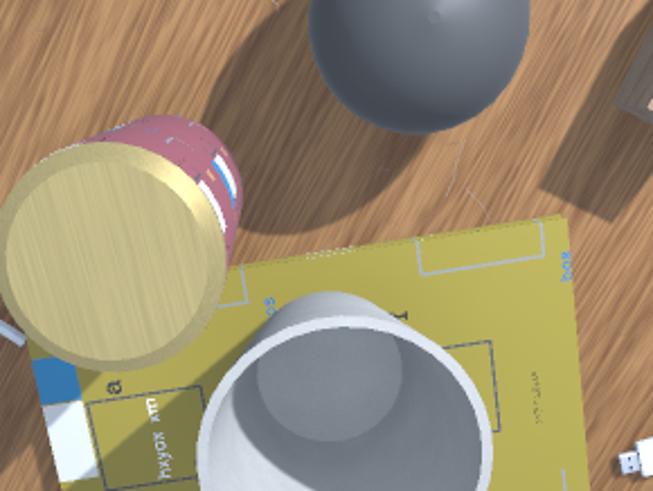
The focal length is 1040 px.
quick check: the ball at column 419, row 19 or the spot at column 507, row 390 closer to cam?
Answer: The ball at column 419, row 19.
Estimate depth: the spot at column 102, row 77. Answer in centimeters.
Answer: Approximately 35.6 cm.
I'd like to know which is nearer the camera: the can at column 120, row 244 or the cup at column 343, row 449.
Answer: The can.
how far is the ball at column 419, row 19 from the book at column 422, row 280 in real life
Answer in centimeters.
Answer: Approximately 10.3 cm.
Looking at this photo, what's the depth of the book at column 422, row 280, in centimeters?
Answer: Approximately 36.4 cm.
